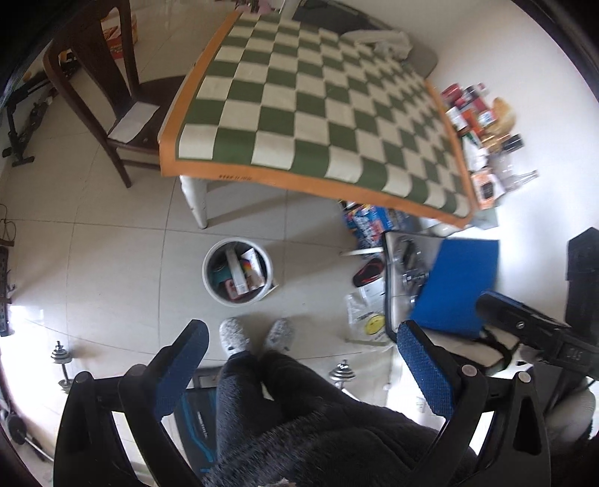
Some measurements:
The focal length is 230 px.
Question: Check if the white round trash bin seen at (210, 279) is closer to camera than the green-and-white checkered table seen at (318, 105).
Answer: nope

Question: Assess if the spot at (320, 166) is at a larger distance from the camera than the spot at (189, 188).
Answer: nope

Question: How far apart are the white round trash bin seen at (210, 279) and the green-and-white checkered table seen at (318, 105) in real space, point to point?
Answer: Somewhere around 0.662m.

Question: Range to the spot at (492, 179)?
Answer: That's 0.579m.

